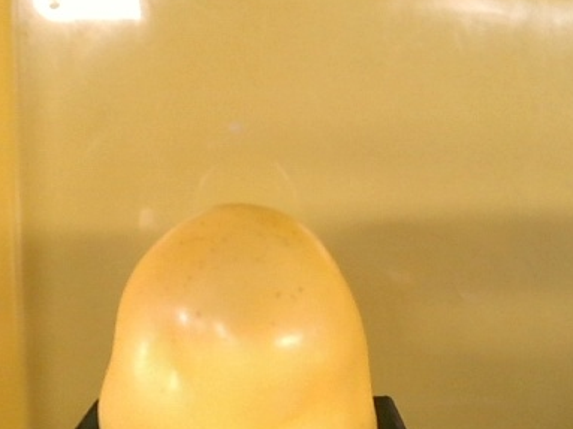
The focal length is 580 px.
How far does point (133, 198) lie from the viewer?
0.214 metres

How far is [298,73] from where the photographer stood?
0.210 m

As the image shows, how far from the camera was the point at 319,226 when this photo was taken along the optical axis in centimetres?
22.0

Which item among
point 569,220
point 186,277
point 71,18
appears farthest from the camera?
point 569,220

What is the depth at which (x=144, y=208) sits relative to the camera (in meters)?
0.215

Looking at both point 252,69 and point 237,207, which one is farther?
point 252,69

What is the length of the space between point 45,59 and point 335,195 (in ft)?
0.375

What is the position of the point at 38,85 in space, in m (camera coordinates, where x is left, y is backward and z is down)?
(0.088, -0.205, -0.045)

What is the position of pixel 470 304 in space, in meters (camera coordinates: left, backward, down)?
(-0.073, -0.228, 0.036)

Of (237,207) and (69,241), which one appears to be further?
(69,241)

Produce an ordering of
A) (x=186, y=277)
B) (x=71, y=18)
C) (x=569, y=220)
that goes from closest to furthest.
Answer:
(x=186, y=277) → (x=71, y=18) → (x=569, y=220)

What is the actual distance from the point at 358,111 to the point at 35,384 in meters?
0.162

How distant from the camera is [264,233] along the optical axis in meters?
0.134

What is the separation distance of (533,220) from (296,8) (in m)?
0.120

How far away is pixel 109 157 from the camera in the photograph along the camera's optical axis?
0.693 ft

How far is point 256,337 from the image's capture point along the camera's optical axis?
11.9 cm

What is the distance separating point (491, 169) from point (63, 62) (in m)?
0.161

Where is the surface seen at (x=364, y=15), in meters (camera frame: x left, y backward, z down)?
(-0.028, -0.208, -0.071)

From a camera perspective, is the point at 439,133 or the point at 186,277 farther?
the point at 439,133

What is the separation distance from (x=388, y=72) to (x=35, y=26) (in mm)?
125

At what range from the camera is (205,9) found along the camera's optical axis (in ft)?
0.671

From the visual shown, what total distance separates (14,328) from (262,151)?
0.113 metres

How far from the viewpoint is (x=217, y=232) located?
13.4cm
